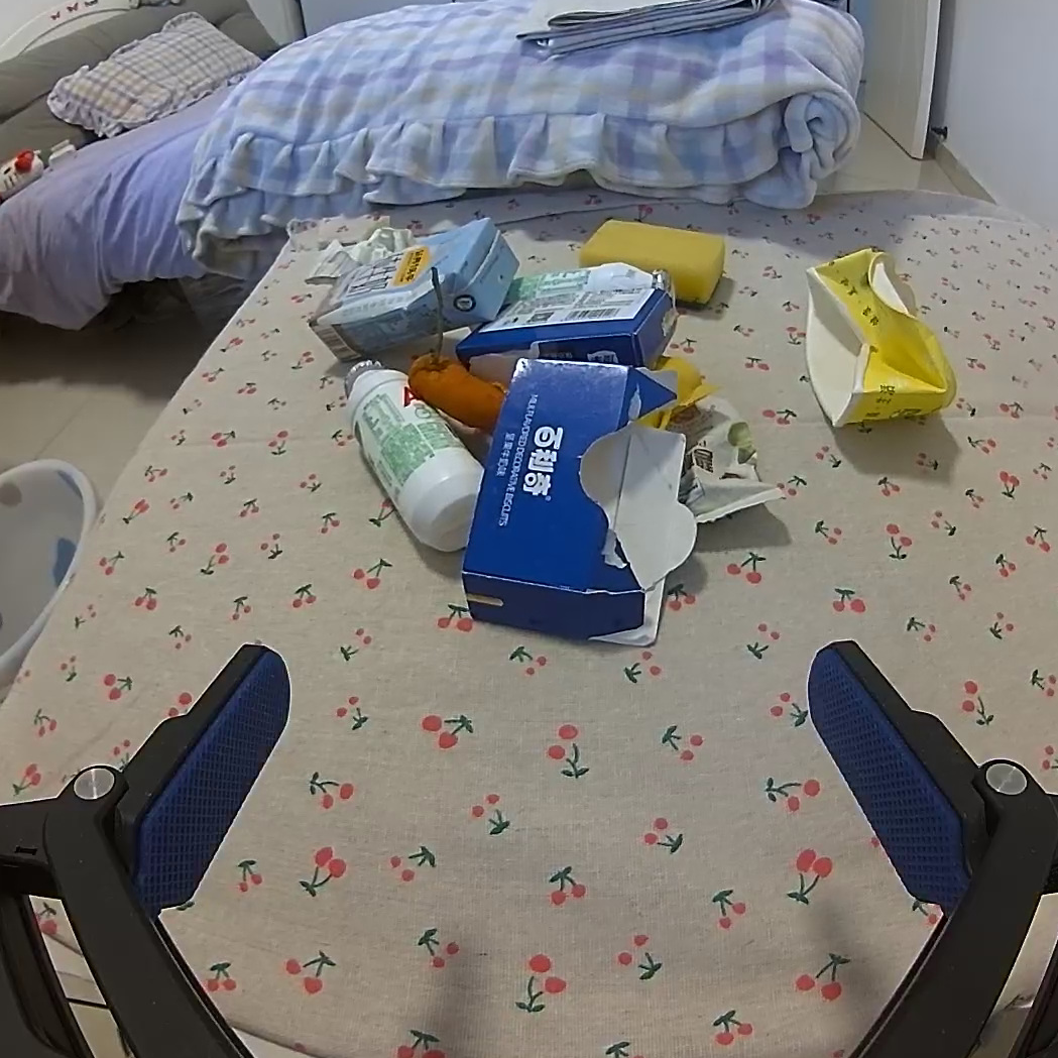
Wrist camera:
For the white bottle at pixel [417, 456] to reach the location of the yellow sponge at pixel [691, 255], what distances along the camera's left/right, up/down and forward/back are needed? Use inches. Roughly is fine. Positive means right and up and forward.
6, 5, 5
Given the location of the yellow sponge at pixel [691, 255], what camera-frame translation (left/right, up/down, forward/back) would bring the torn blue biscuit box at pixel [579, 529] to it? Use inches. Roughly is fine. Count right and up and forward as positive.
3, 6, 6
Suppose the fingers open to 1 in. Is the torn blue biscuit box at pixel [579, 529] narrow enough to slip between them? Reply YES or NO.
NO.
